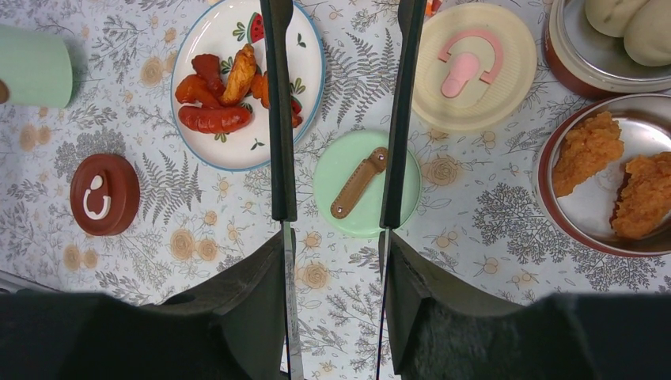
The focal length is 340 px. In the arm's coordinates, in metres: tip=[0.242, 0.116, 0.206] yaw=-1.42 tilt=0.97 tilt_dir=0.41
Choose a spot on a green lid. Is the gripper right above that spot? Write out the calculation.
Green lid: pixel (350, 150)
Going straight down, the gripper lands at: (411, 221)
Error right in the image ~ -0.054 m
Error up in the image ~ 0.071 m
Image right, in the arm's axes = (cos(yaw), sin(yaw)) = (cos(-1.42), sin(-1.42)) = (0.150, -0.989)
Image up, in the arm's axes = (-sin(yaw), cos(yaw)) = (0.989, 0.150)
Move = error right * image right + error up * image up = -0.054 * (0.150, -0.989) + 0.071 * (0.989, 0.150) = (0.062, 0.064) m
Goal = tip + move = (0.242, 0.116) + (0.062, 0.064) = (0.304, 0.180) m
Distance to move = sqrt(0.062**2 + 0.064**2) = 0.089 m
Lined up (within 0.02 m)? 0.089 >= 0.02, so no
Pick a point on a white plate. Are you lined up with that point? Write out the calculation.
White plate: pixel (236, 152)
Going straight down, the gripper lands at: (411, 221)
Error right in the image ~ -0.199 m
Error up in the image ~ 0.080 m
Image right, in the arm's axes = (cos(yaw), sin(yaw)) = (cos(-1.42), sin(-1.42)) = (0.150, -0.989)
Image up, in the arm's axes = (-sin(yaw), cos(yaw)) = (0.989, 0.150)
Move = error right * image right + error up * image up = -0.199 * (0.150, -0.989) + 0.080 * (0.989, 0.150) = (0.049, 0.209) m
Goal = tip + move = (0.242, 0.116) + (0.049, 0.209) = (0.291, 0.325) m
Distance to move = sqrt(0.049**2 + 0.209**2) = 0.215 m
Lined up (within 0.02 m)? 0.215 >= 0.02, so no
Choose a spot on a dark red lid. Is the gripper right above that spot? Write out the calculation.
Dark red lid: pixel (105, 185)
Going straight down, the gripper lands at: (411, 221)
Error right in the image ~ -0.406 m
Error up in the image ~ 0.046 m
Image right, in the arm's axes = (cos(yaw), sin(yaw)) = (cos(-1.42), sin(-1.42)) = (0.150, -0.989)
Image up, in the arm's axes = (-sin(yaw), cos(yaw)) = (0.989, 0.150)
Move = error right * image right + error up * image up = -0.406 * (0.150, -0.989) + 0.046 * (0.989, 0.150) = (-0.015, 0.408) m
Goal = tip + move = (0.242, 0.116) + (-0.015, 0.408) = (0.227, 0.524) m
Distance to move = sqrt((-0.015)**2 + 0.408**2) = 0.408 m
Lined up (within 0.02 m)? 0.408 >= 0.02, so no
